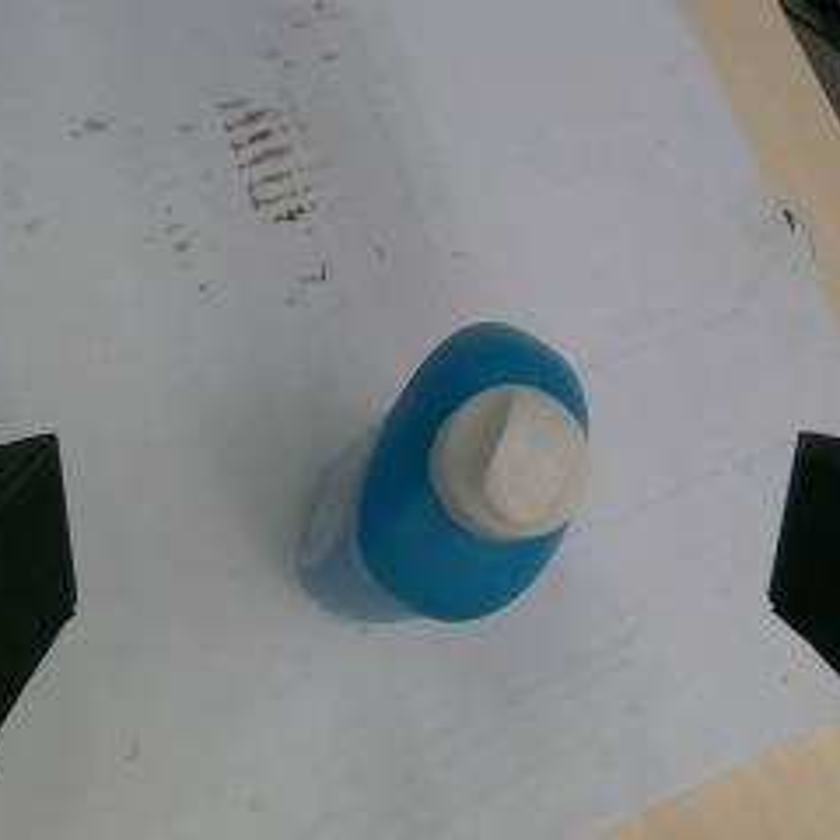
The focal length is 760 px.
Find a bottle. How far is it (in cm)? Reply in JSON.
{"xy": [453, 495], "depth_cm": 16.1}
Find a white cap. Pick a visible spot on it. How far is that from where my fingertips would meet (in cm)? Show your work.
Where the fingertips would meet: pixel (412, 463), depth ≈ 11.2 cm
White cap: pixel (509, 456), depth ≈ 15.3 cm
Forward = object depth - fingertip depth = 15.3 - 11.2 = 4.1 cm
Right of the fingertips ≈ 2.3 cm
Down from the fingertips ≈ 0.1 cm
Straight-line distance = sqrt(forward^2 + right^2 + down^2) = sqrt(4.1^2 + 2.3^2 + 0.1^2) = 4.7 cm
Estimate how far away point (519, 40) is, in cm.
41.8
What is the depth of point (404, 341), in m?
0.367
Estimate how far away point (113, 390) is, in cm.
34.0
